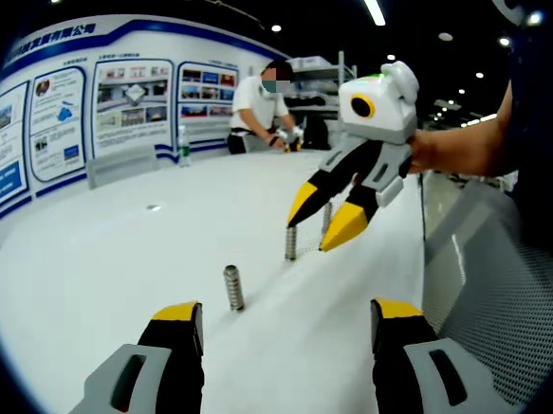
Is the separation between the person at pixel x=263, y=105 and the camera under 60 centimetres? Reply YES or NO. NO
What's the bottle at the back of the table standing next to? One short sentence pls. The bottle is next to the wall with the display panels.
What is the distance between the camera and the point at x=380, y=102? 14.5 centimetres
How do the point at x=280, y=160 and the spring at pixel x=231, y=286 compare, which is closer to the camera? The spring at pixel x=231, y=286
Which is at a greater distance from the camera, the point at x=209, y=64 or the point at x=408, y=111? The point at x=209, y=64
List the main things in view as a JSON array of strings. ["white table", "metal springs", "handheld gripper with yellow tips", "person in a white shirt", "plastic bottle", "wall display panels", "shelving", "ceiling lights"]
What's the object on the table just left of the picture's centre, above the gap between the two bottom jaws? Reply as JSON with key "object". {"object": "metal coil spring"}
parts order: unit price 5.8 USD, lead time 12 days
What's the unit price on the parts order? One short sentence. The unit price is 5.8 USD.
